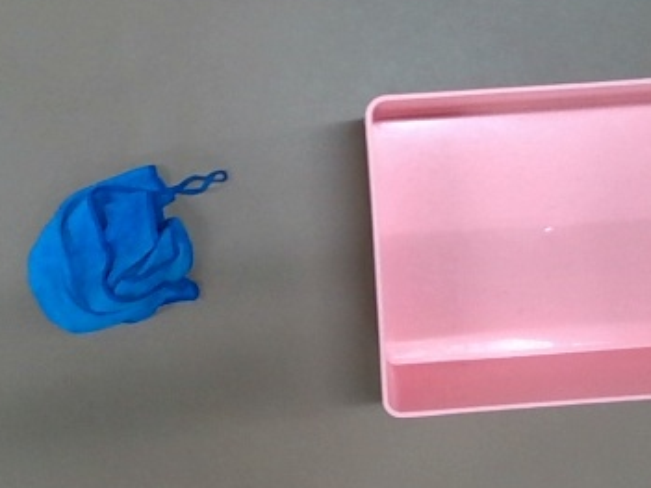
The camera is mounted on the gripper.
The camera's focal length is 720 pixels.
* **true distance the spot at column 640, row 49 to the spot at column 423, row 357 (millimetres):** 316
* **the spot at column 473, row 242 depth (millimetres):** 620
* **the spot at column 640, row 49 z distance from camera (millimetres):** 601
* **the spot at column 23, row 219 observed depth (millimetres):** 623
* **depth reading for the spot at column 28, row 128 (millimetres):** 612
* **depth to the spot at column 644, row 281 (millimetres):** 625
